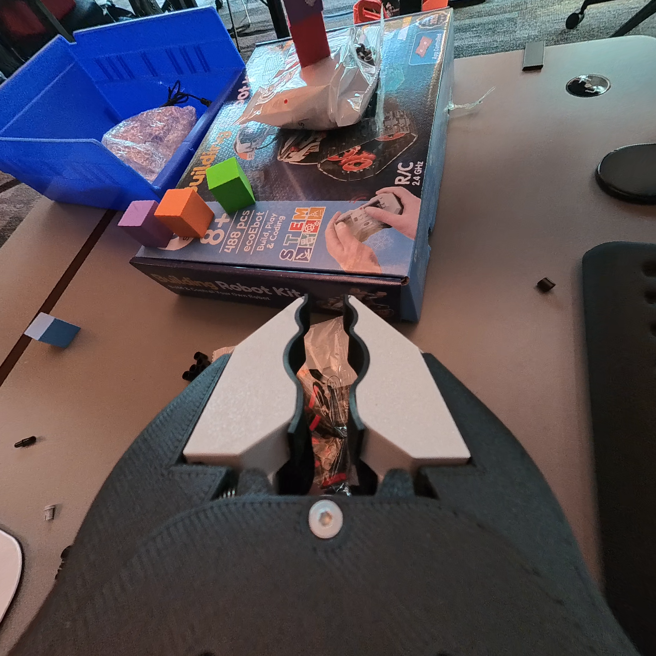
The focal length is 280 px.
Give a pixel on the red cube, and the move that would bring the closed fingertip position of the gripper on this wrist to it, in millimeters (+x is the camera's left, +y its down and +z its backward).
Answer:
(310,39), offset (13, -199, -53)

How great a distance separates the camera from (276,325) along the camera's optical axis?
10.9 centimetres

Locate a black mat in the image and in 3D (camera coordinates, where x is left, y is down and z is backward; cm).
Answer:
[621,390], at (-16.5, 3.5, -15.5)

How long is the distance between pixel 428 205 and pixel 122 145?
1.121 feet

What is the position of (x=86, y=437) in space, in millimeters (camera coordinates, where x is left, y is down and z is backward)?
(207, 94, -236)

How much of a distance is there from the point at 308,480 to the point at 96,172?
0.354 m

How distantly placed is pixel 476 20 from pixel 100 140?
221.7 cm

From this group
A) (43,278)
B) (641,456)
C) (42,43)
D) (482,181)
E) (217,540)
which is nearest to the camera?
(217,540)

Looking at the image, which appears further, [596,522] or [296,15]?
[296,15]

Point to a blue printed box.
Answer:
(319, 230)

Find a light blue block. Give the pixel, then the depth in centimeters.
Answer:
(53, 330), 27.0 centimeters

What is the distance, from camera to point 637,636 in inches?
4.72

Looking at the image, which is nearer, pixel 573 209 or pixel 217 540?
pixel 217 540

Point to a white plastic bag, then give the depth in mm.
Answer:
[319,103], 209 mm

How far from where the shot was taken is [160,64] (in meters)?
0.363

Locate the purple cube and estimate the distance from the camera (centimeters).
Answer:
[301, 7], 18.9 centimeters

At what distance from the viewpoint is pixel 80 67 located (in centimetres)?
40.5

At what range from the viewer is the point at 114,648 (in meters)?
0.037

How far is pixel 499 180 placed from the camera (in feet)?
0.812

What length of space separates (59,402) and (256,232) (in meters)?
0.249

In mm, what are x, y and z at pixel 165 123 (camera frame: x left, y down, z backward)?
(191, -240, -324)

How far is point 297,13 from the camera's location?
192 mm

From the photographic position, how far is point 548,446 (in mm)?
164
